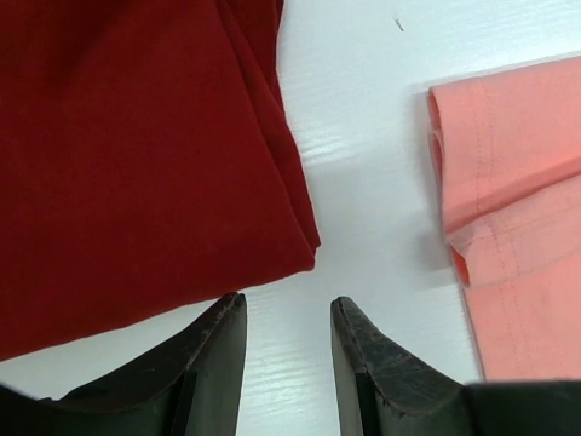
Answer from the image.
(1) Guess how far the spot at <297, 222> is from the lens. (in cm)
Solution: 20.4 cm
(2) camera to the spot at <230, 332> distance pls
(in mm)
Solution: 123 mm
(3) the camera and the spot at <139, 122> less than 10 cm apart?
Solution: No
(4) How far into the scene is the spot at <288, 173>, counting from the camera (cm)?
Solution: 21.3 cm
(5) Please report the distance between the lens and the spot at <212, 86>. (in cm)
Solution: 20.8 cm
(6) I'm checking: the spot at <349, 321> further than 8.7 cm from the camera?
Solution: Yes
